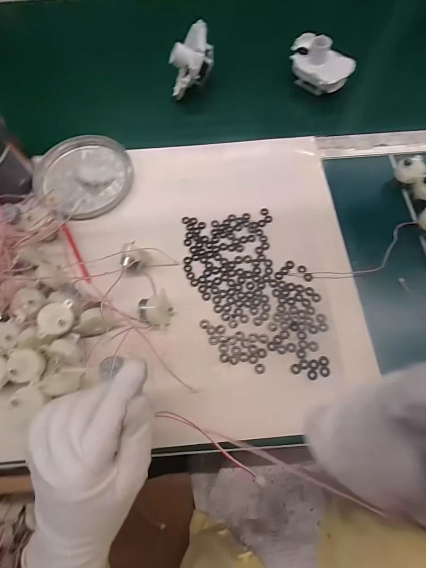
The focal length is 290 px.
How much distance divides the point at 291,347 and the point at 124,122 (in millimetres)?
872

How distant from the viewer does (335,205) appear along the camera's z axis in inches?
14.92

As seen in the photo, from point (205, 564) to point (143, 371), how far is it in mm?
180

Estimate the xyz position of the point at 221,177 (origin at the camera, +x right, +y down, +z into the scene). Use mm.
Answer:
(12, -146, 398)

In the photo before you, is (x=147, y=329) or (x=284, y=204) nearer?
(x=147, y=329)

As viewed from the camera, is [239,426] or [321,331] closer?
[239,426]

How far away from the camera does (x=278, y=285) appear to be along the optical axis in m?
0.340

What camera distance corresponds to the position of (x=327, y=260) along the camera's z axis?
0.348 metres

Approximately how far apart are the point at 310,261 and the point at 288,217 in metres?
0.065

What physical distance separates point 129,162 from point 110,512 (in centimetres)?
38.6

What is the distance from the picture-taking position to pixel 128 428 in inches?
8.32

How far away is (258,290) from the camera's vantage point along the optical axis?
33.9cm

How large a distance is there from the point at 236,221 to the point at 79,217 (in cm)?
19.8

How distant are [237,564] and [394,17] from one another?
1.000m

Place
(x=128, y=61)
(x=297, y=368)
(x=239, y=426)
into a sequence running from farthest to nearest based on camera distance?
1. (x=128, y=61)
2. (x=297, y=368)
3. (x=239, y=426)

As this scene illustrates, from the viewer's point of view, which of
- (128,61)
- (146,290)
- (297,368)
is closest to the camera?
(297,368)

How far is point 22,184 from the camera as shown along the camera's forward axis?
374mm

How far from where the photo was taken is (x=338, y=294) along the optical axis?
1.090ft

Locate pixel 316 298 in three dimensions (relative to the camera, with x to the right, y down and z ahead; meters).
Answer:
(0.118, 0.017, 0.333)

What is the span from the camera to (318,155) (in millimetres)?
402

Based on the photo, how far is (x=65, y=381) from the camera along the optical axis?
292mm

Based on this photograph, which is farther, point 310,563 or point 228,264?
point 228,264

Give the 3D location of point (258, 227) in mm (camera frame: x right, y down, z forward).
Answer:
(58, -71, 369)
